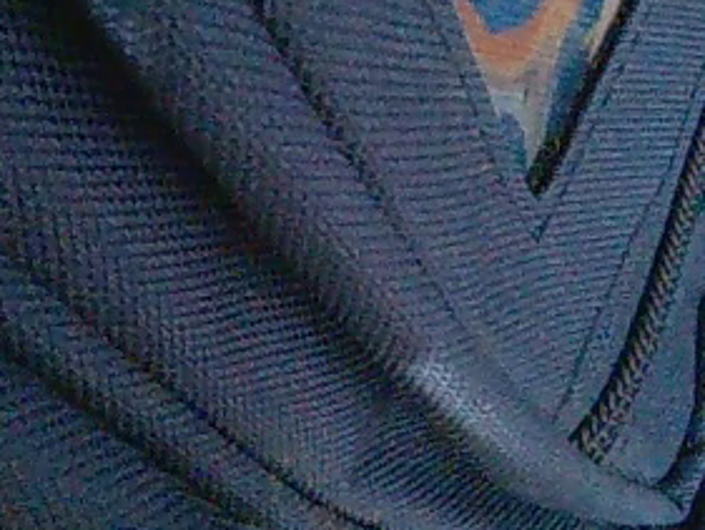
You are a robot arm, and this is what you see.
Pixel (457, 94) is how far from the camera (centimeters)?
Approximately 11.5 centimeters.
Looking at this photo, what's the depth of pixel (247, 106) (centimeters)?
It's about 8.3 centimeters away.
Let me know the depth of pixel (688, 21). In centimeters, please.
Around 16.8 centimeters.
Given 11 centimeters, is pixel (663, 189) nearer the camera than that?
no
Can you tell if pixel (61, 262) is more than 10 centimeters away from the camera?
no
